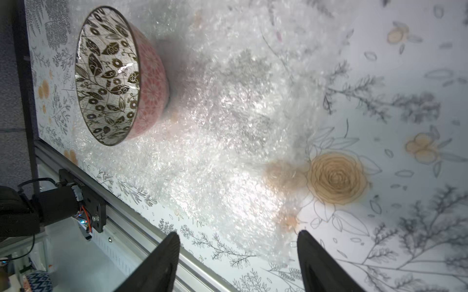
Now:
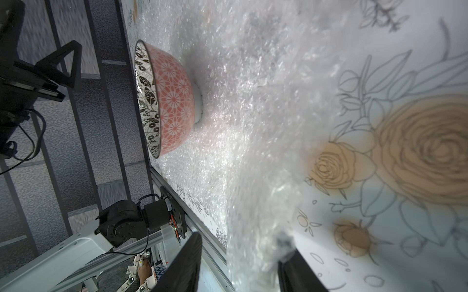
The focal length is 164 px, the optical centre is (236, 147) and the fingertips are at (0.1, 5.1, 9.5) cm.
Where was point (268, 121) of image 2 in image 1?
[249, 139]
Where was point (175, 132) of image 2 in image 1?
[145, 124]
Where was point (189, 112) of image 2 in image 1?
[161, 106]
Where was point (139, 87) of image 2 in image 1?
[81, 51]
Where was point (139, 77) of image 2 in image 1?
[86, 39]
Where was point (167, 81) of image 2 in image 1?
[150, 72]
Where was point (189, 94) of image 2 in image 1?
[165, 88]
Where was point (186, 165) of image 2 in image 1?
[126, 151]
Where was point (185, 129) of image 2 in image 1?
[153, 121]
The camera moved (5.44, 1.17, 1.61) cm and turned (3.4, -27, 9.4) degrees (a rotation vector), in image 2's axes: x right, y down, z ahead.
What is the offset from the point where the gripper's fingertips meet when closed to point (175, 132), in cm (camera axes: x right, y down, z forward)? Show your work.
In image 1: (145, 124)
Lens distortion: small
Without the rotation = (145, 124) rotated by (-3.4, 27, -9.4) degrees = (229, 144)
Disparity in x = 229 - 175 = 54 px
Pixels from centre = 229 - 236 = -7 px
Depth = (focal length × move right - pixels from centre × move ahead) / disparity = (164 × 5.44 - (-7) × 1.61) / 54 = (892.16 - (-11.27)) / 54 = 903.43 / 54 = 16.7 cm
Right of the camera ≈ -6.1 cm
Down from the camera ≈ -1.4 cm
From the fingertips = (right, down, depth) - fingertips = (-6.1, -1.4, 16.7) - (0.1, 5.1, 9.5) = (-6.2, -6.5, 7.2) cm
Is that point where the fingertips would close? no
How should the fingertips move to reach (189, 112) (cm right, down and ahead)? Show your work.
In image 1: (161, 106)
Lens distortion: small
Without the rotation = (161, 106) rotated by (-3.4, 27, -9.4) degrees = (239, 125)
Disparity in x = 239 - 189 = 50 px
Pixels from centre = 239 - 236 = 3 px
Depth = (focal length × move right - pixels from centre × move ahead) / disparity = (164 × 5.44 - 3 × 1.61) / 50 = (892.16 - 4.83) / 50 = 887.33 / 50 = 17.7 cm
Right of the camera ≈ -5.0 cm
Down from the camera ≈ -3.6 cm
From the fingertips = (right, down, depth) - fingertips = (-5.0, -3.6, 17.7) - (0.1, 5.1, 9.5) = (-5.1, -8.7, 8.2) cm
Is that point where the fingertips would close? no
